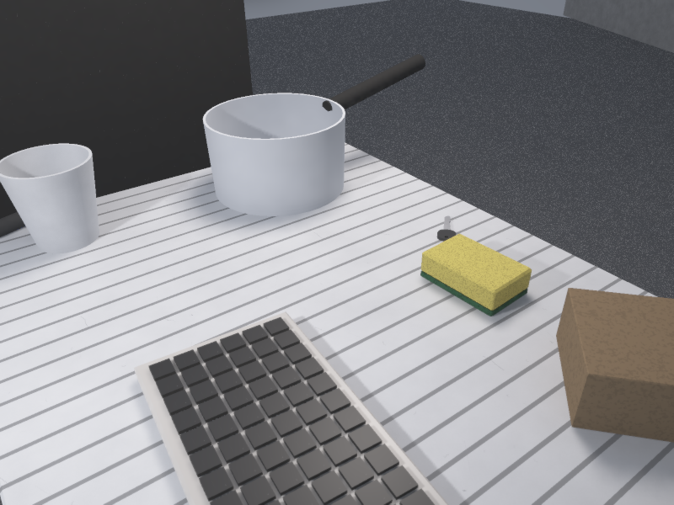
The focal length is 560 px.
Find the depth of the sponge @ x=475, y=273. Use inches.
around 19.8 inches
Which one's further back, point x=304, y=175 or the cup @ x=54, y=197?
point x=304, y=175
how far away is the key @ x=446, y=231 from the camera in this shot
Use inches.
around 24.2 inches
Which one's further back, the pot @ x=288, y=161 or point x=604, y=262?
point x=604, y=262
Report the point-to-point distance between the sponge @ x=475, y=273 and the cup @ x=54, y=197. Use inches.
around 16.2 inches
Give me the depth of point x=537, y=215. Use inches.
around 76.6 inches
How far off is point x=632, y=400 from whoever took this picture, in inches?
around 14.5 inches
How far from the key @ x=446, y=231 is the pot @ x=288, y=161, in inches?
around 7.5 inches
